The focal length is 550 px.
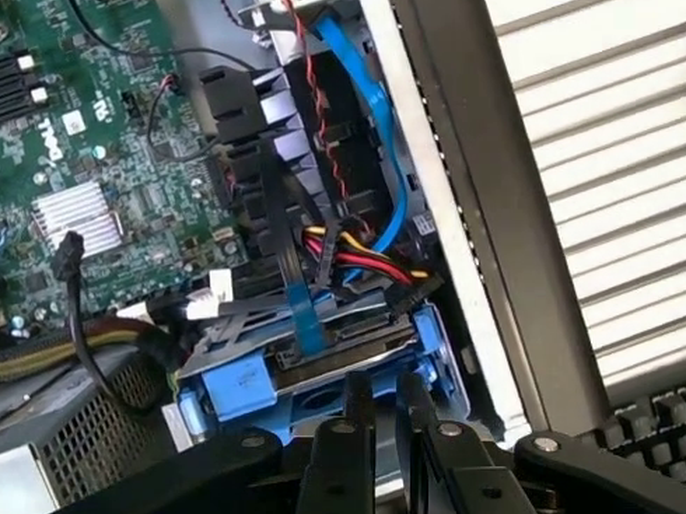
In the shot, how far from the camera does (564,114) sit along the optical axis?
38.5 centimetres

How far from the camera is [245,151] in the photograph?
0.935 feet

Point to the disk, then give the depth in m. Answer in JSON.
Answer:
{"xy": [340, 339], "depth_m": 0.239}

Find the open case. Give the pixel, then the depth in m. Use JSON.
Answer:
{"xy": [436, 161], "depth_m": 0.212}

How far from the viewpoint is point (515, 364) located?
223 mm

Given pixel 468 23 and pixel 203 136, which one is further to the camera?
pixel 203 136

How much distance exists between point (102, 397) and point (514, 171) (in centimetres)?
23.5

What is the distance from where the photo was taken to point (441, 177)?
8.36 inches

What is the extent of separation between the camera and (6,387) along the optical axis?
34.9cm

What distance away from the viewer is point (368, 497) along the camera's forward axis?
8.4 cm

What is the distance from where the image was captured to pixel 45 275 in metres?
0.362

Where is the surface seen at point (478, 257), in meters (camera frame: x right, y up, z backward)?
(0.053, 0.000, -0.217)

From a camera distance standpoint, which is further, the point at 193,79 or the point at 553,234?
the point at 193,79

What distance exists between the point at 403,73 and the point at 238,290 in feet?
0.527

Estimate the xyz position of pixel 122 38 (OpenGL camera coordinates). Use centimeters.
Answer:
(-14.1, 13.9, -34.4)

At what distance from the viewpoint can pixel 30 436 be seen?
232 millimetres

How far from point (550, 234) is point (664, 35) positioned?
0.865 feet

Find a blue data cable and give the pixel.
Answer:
[377,107]

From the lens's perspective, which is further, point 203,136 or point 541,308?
point 203,136

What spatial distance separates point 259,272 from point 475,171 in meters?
0.160

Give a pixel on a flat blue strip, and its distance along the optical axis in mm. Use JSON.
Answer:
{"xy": [307, 303], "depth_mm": 192}
